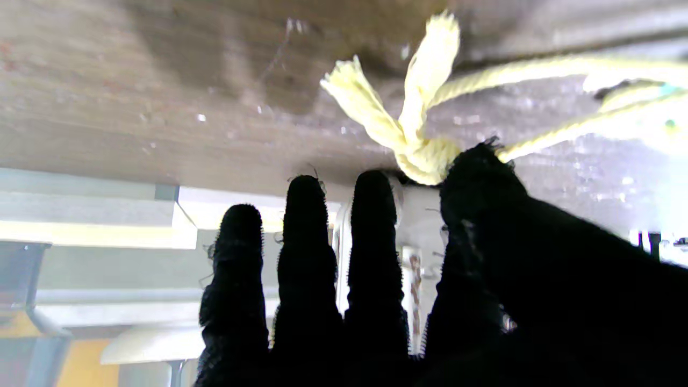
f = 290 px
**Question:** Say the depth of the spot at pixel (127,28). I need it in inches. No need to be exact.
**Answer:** About 3 in.

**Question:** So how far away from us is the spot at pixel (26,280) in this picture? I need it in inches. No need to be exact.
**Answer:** About 14 in.

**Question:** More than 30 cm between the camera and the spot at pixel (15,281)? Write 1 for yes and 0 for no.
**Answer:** 1

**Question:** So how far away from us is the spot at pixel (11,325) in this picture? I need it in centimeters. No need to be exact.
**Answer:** About 35 cm.

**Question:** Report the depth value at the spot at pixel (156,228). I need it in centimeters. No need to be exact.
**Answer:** About 44 cm.

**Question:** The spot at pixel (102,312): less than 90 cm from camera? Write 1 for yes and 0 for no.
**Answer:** 1

